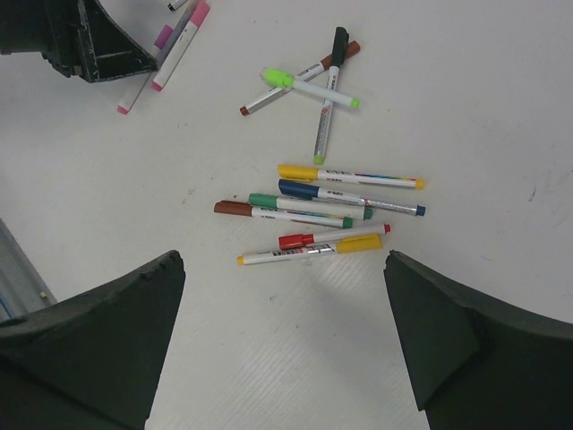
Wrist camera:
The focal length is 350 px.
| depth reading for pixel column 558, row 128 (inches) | 12.0 |
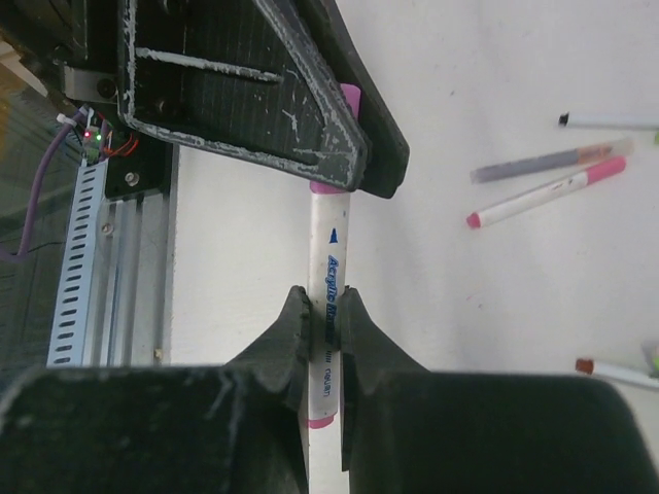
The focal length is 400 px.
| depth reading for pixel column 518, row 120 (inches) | 13.2 |
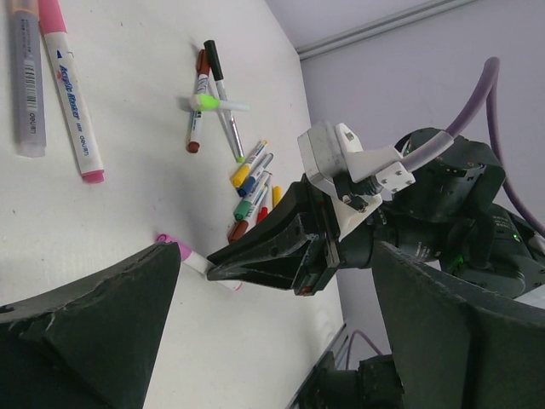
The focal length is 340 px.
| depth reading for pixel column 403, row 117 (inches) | 32.3 |
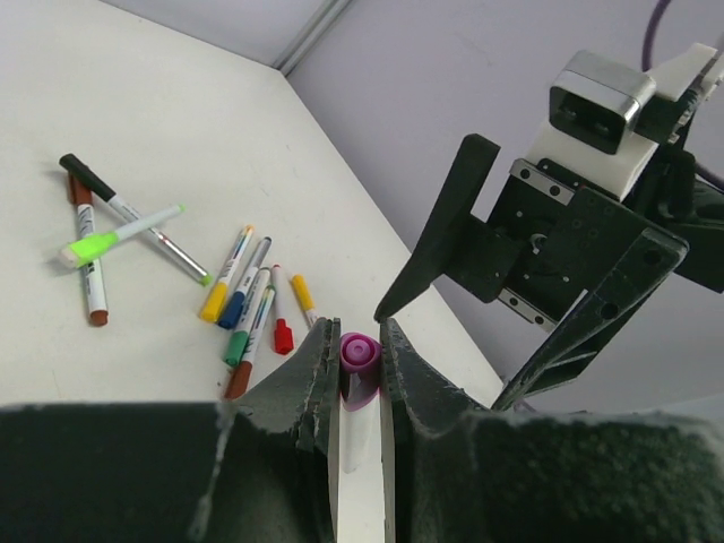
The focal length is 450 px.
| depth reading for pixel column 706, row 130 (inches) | 22.8 |
